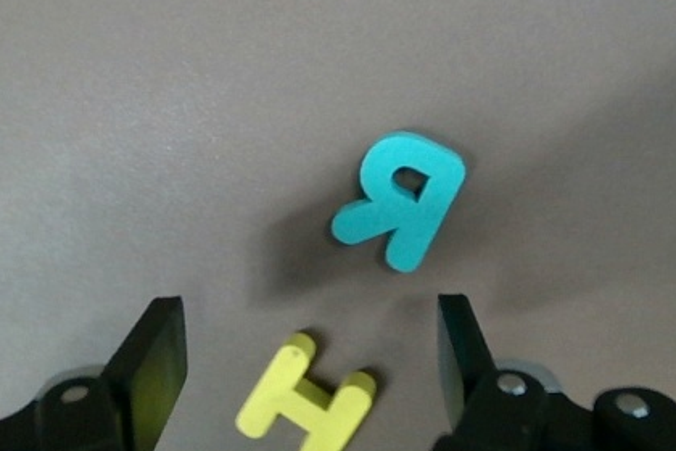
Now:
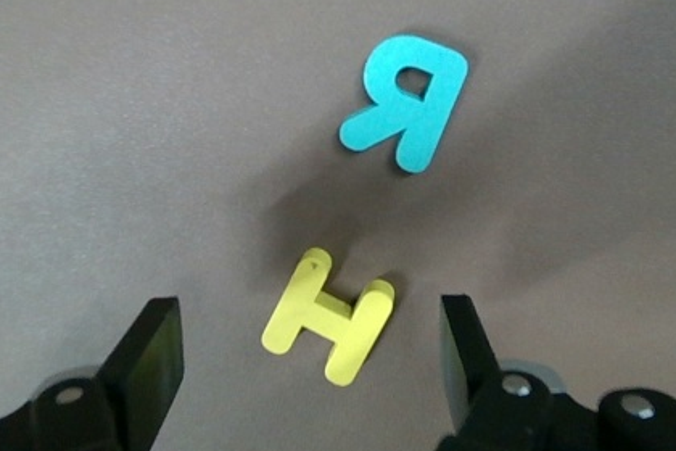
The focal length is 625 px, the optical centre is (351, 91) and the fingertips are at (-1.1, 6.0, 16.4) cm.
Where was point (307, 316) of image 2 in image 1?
[284, 402]
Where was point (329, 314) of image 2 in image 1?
[305, 404]
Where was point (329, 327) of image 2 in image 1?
[304, 417]
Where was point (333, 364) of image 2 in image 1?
out of view
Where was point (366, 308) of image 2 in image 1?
[343, 401]
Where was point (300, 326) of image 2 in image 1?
[276, 412]
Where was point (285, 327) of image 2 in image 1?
[262, 412]
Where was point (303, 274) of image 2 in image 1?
[284, 360]
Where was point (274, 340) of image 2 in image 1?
[249, 424]
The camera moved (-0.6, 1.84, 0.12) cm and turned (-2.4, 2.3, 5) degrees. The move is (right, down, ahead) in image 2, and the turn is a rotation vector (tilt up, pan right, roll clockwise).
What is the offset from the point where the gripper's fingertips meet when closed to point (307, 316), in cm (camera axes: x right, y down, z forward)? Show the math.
Match in image 1: (284, 402)
Lens distortion: small
Corrected for the turn = (284, 402) rotated by (2.4, -2.3, -5) degrees = (286, 377)
Shift in y = 377 - 316 = 61 px
Pixels from centre = 377 - 91 = 286 px
Depth = (focal length * move down - pixels from centre * move ahead) / shift = (625 * 1.84 - 286 * 0.12) / 61 = (1150 - 34.32) / 61 = 1115.68 / 61 = 18.3 cm
Right of the camera = (x - centre x) * depth / focal length = (307 - 351) * 18.3 / 625 = -1.3 cm
Down from the camera = (y - centre y) * depth / focal length = (316 - 91) * 18.3 / 625 = 6.6 cm
From the fingertips = (right, down, depth) - fingertips = (-1.3, 6.6, 18.3) - (-1.1, 6.0, 16.4) = (-0.2, 0.6, 1.9) cm
Between the fingers? no
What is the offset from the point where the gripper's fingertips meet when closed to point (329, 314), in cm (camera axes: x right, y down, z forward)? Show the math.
Match in image 1: (305, 404)
Lens distortion: small
Corrected for the turn = (305, 404) rotated by (2.4, -2.3, -5) degrees = (307, 377)
Shift in y = 377 - 314 = 63 px
Pixels from centre = 377 - 91 = 286 px
Depth = (focal length * move down - pixels from centre * move ahead) / shift = (625 * 1.84 - 286 * 0.12) / 63 = (1150 - 34.32) / 63 = 1115.68 / 63 = 17.7 cm
Right of the camera = (x - centre x) * depth / focal length = (329 - 351) * 17.7 / 625 = -0.6 cm
Down from the camera = (y - centre y) * depth / focal length = (314 - 91) * 17.7 / 625 = 6.3 cm
From the fingertips = (right, down, depth) - fingertips = (-0.6, 6.3, 17.7) - (-1.1, 6.0, 16.4) = (0.5, 0.3, 1.3) cm
Between the fingers? maybe
